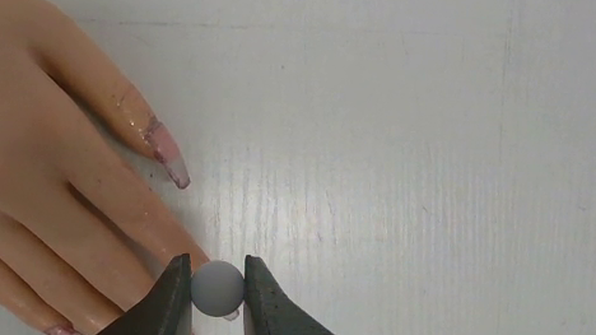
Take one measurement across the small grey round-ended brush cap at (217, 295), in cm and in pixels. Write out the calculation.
Real size ≈ 1.5 cm
Edge pixels: (217, 260), (217, 316)
Size in pixels = 316 - 260 = 56 px
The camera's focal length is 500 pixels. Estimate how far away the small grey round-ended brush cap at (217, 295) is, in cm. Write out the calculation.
Depth = focal length * real size / size in pixels = 500 * 1.5 / 56 = 13.4 cm
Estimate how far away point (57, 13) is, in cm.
16.4
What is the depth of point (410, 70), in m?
0.208
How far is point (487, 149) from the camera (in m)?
0.218
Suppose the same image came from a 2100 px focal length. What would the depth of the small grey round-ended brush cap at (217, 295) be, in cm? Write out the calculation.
Depth = focal length * real size / size in pixels = 2100 * 1.5 / 56 = 56.2 cm
